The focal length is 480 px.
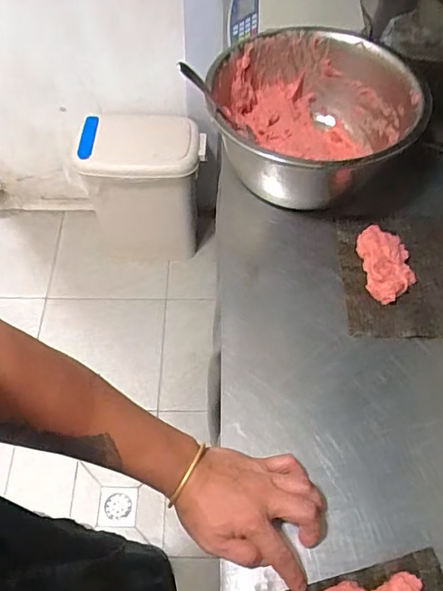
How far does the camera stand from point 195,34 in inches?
48.34

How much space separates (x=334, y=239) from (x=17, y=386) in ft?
1.52

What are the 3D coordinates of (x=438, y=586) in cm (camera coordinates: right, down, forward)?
(20.7, 27.8, 43.4)

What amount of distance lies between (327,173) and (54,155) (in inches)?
48.64

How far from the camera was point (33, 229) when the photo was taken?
1.80 metres

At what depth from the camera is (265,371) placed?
566 millimetres

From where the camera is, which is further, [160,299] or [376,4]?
[160,299]

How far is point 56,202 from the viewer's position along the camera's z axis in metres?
1.77

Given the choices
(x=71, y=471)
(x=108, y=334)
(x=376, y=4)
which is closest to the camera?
(x=376, y=4)

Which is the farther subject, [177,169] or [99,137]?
[99,137]

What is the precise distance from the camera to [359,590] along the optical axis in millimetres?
420

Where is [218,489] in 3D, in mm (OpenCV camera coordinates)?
(-3, 180, 433)

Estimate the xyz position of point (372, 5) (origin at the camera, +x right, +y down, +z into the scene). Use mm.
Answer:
(306, -580, 1048)

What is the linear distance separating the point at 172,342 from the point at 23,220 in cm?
79.2

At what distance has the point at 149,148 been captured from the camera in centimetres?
151.9

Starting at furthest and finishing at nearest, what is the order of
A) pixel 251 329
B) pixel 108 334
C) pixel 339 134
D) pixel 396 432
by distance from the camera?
pixel 108 334 > pixel 339 134 > pixel 251 329 > pixel 396 432

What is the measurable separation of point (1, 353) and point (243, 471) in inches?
9.83

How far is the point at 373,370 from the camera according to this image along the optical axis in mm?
562

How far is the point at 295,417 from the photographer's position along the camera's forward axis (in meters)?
0.53

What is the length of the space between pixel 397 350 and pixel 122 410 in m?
0.34

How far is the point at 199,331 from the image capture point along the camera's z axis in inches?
58.30

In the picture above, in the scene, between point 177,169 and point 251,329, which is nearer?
point 251,329

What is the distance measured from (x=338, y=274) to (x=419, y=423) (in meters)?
0.22
